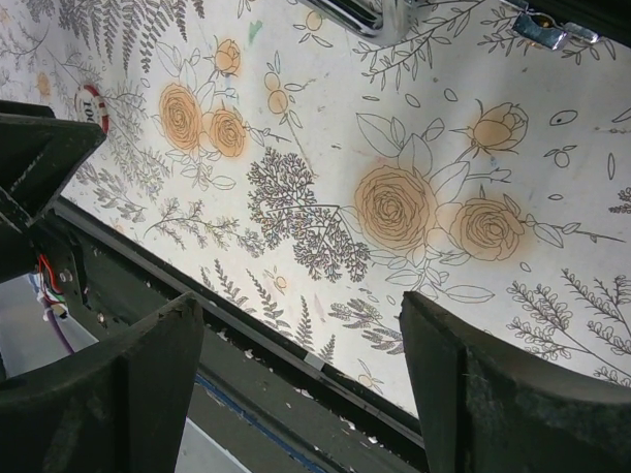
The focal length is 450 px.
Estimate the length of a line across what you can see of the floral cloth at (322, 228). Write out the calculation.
True size ≈ 17.8 cm
Edge pixels: (322, 19), (322, 357)
Apparent size = 357 − 19 = 338 px
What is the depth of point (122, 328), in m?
0.42
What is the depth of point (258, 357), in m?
0.30
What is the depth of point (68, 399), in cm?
6.5
